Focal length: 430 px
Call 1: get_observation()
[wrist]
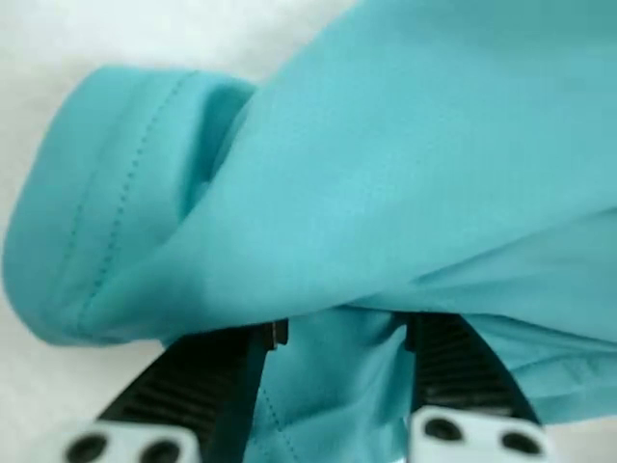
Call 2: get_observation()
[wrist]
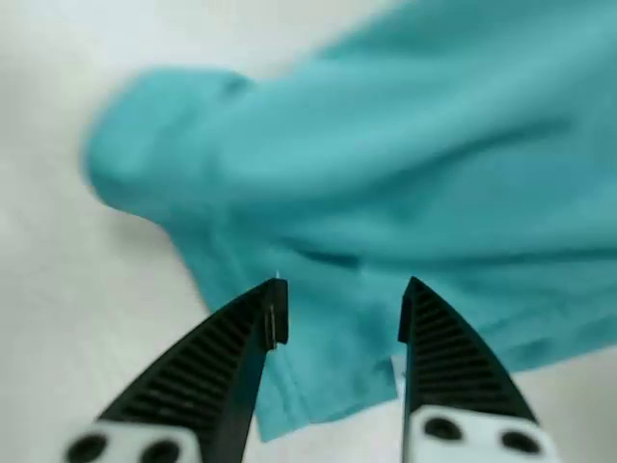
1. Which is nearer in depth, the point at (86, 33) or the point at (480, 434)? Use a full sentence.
Out of the point at (86, 33) and the point at (480, 434), closest to the camera is the point at (480, 434).
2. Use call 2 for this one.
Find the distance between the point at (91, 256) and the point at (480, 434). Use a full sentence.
The distance of the point at (91, 256) from the point at (480, 434) is about 15.7 centimetres.
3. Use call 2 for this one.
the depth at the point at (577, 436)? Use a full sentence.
Measured from the camera, the point at (577, 436) is 16.5 centimetres away.
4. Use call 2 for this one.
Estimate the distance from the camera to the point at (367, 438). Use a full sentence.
As far as I can tell, the point at (367, 438) is 17.7 centimetres from the camera.
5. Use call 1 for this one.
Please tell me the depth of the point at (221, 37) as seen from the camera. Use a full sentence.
Measured from the camera, the point at (221, 37) is 10.3 centimetres away.
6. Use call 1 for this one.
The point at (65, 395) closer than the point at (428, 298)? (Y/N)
N
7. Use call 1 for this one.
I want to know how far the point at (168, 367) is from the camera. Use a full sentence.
The point at (168, 367) sits 9.4 centimetres from the camera.
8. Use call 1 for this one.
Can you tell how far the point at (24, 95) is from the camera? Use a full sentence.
The distance from the camera to the point at (24, 95) comes out to 10.8 centimetres.
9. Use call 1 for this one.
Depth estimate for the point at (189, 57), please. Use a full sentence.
The camera depth at the point at (189, 57) is 10.5 centimetres.
